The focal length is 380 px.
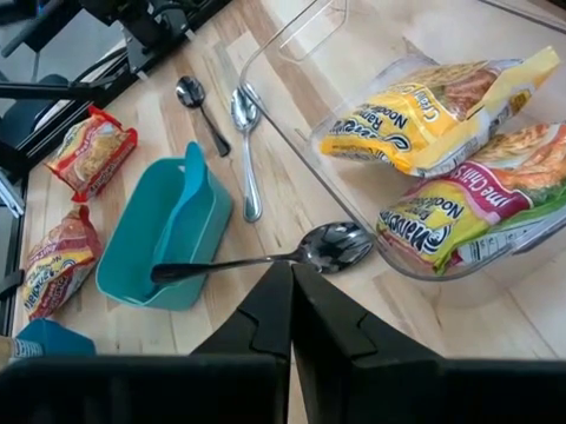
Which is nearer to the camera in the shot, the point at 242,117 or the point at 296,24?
the point at 242,117

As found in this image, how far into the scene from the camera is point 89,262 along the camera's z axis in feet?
1.44

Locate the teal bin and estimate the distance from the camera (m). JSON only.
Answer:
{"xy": [168, 230], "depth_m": 0.415}

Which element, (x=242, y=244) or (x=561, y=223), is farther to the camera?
(x=242, y=244)

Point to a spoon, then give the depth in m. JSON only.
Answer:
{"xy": [337, 245], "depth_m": 0.315}

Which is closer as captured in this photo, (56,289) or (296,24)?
(56,289)

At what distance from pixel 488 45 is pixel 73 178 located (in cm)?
52.4

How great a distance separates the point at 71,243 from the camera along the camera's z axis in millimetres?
459

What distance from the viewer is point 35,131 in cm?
73.0

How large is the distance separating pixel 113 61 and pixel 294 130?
18.43 inches

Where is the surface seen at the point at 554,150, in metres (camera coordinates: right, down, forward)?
(0.134, -0.031, 0.198)

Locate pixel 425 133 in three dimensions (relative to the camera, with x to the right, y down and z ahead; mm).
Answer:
(89, -49, 248)

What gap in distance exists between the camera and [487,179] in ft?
0.71

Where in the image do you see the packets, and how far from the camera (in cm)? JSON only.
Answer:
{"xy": [445, 106], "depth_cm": 24.8}

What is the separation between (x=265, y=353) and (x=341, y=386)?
1.4 centimetres

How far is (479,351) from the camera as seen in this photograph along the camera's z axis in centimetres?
25.6

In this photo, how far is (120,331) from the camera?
412 mm

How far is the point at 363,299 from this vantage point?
305 millimetres

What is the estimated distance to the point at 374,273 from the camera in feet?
1.02

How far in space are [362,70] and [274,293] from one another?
0.38 metres
